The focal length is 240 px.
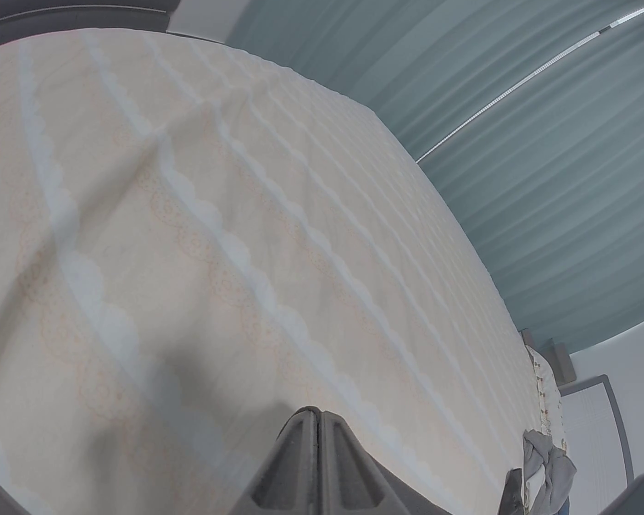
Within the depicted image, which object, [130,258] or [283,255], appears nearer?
[130,258]

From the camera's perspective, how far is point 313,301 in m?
0.160

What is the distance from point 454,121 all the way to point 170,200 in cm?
138.5

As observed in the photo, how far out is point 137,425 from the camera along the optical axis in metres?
0.062

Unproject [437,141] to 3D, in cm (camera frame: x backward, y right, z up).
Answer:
(-113.6, 60.1, 62.5)

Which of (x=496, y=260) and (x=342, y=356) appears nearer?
(x=342, y=356)

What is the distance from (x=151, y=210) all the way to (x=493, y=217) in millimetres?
1460

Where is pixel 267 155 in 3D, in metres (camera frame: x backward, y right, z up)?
(-0.221, -0.051, 0.100)

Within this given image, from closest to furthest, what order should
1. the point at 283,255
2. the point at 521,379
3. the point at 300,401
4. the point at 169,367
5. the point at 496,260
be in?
the point at 169,367 → the point at 300,401 → the point at 283,255 → the point at 521,379 → the point at 496,260

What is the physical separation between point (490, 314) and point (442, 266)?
0.337 meters

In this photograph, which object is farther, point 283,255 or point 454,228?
point 454,228

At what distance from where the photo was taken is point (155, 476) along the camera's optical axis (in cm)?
5.4

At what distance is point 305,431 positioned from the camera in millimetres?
69

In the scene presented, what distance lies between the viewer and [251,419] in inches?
3.65

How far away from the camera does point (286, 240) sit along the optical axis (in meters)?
0.175

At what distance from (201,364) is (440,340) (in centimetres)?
27.3

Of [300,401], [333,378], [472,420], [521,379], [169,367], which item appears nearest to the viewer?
[169,367]

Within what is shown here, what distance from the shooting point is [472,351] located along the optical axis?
33.7 cm

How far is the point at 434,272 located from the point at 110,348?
406 millimetres

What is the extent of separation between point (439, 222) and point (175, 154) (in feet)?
2.107

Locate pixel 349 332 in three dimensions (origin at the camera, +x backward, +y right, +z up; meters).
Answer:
(-0.168, 0.021, -0.055)

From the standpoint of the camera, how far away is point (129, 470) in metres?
0.049

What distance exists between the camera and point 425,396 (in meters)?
0.190
